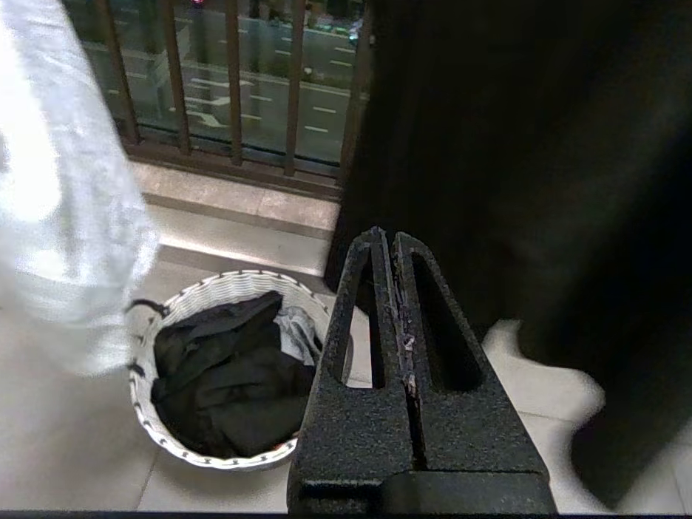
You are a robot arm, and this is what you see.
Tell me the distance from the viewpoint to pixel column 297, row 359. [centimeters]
86.4
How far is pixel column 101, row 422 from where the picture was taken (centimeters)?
105.8
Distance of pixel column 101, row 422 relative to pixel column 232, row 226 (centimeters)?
53.5
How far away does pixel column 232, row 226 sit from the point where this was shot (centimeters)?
120.8
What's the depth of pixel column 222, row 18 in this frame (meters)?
0.913
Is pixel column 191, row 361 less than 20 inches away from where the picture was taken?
No
